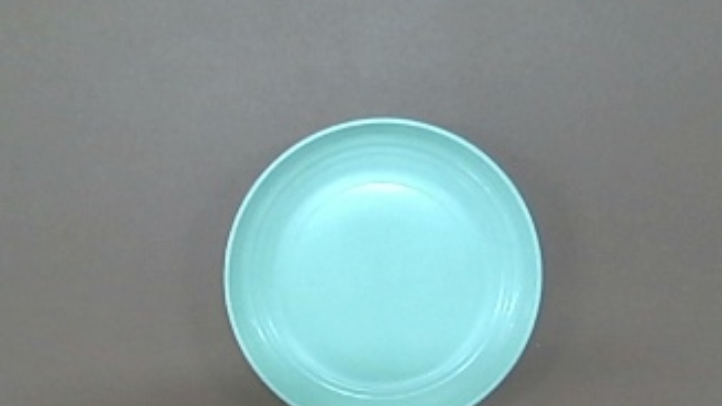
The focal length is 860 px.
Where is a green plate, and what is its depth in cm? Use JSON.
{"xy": [385, 281], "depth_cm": 55.2}
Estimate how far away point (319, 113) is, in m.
0.541
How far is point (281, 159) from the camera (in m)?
0.519
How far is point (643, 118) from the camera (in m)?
0.537
